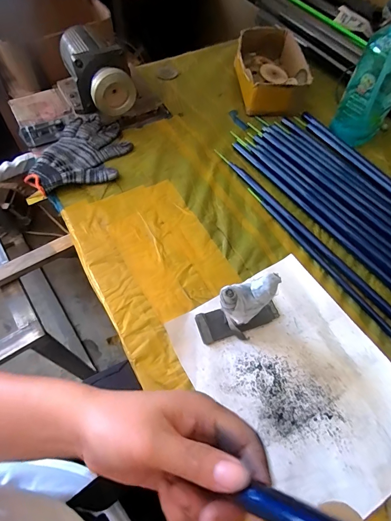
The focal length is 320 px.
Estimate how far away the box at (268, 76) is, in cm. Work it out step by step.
Edges: (273, 26), (273, 115)
True size ~ 17.7 cm
Size in the image = 115 - 26 = 89 px
Depth = focal length * true size / size in the image = 320 * 17.7 / 89 = 63.6 cm
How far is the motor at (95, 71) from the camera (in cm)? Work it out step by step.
Edges: (84, 25), (109, 117)
True size ~ 17.2 cm
Size in the image = sqrt((109 - 84)**2 + (117 - 25)**2) = 95 px
Depth = focal length * true size / size in the image = 320 * 17.2 / 95 = 57.9 cm
